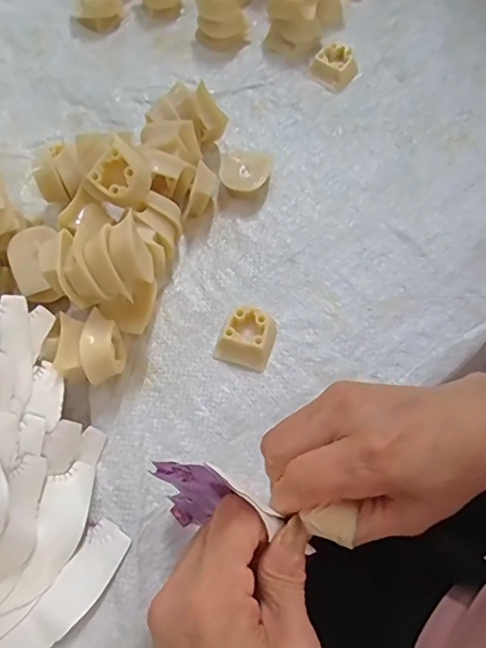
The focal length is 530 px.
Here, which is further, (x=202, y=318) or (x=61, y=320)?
(x=202, y=318)

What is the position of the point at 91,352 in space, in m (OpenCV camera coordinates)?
(-0.095, 0.019, 0.336)

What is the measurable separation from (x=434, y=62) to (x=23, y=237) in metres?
0.387

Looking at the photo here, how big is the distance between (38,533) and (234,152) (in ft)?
1.066

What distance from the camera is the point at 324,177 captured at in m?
0.450

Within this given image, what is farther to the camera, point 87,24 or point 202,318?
point 87,24

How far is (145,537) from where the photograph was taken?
0.326m

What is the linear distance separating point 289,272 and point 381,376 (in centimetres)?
10.5

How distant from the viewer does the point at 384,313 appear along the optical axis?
39.2 centimetres

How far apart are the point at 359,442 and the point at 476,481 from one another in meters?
0.064

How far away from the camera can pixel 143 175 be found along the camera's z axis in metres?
0.381

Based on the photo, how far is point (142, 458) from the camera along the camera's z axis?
34.9 centimetres

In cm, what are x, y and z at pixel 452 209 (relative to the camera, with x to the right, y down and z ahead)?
(17.0, -9.2, 43.3)

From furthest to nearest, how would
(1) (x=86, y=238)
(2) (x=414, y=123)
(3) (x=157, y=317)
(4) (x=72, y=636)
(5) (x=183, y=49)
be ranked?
(5) (x=183, y=49) → (2) (x=414, y=123) → (3) (x=157, y=317) → (1) (x=86, y=238) → (4) (x=72, y=636)

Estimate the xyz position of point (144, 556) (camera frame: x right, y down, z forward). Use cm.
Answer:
(-6.0, 14.2, 32.1)

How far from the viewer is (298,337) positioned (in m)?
0.387

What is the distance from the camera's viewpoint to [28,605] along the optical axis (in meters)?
0.307

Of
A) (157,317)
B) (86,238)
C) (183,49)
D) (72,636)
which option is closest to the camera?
(72,636)

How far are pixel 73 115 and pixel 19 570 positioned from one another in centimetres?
37.2

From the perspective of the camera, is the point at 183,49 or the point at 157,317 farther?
the point at 183,49

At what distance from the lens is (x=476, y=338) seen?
0.382 metres

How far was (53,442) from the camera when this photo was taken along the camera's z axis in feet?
1.084

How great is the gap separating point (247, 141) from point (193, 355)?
20.4 cm
